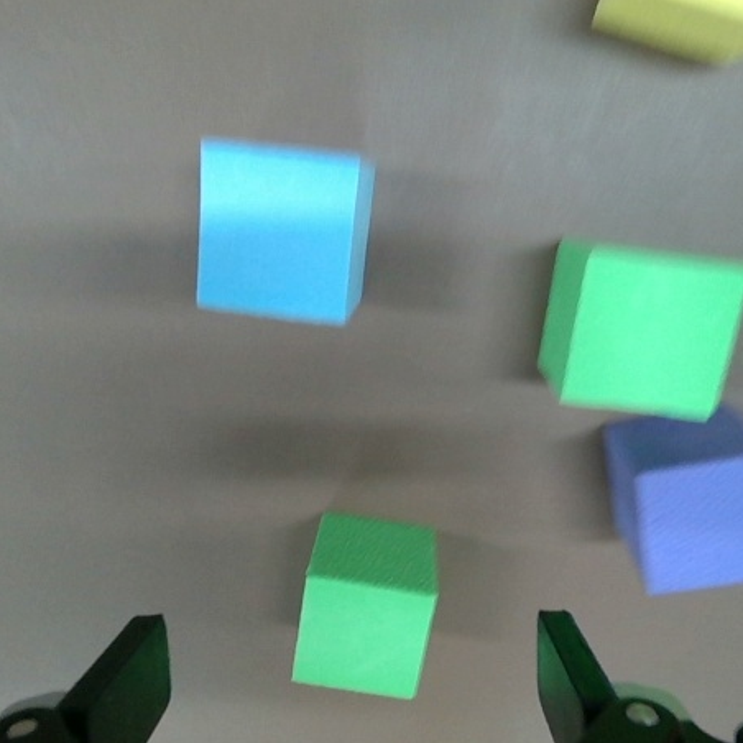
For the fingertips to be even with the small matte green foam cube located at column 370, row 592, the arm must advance 11.8 cm.
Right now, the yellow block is 24.0 cm from the gripper tips.
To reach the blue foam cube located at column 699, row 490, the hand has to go right.
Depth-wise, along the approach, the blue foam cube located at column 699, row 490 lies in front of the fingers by 9.9 cm.
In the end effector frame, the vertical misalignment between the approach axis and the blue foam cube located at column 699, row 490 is 0.8 cm up.
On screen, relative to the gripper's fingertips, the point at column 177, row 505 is higher.
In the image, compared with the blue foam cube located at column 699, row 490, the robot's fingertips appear lower.
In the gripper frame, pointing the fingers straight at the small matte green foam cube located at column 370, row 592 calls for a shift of 0.1 cm right and 4.4 cm down.
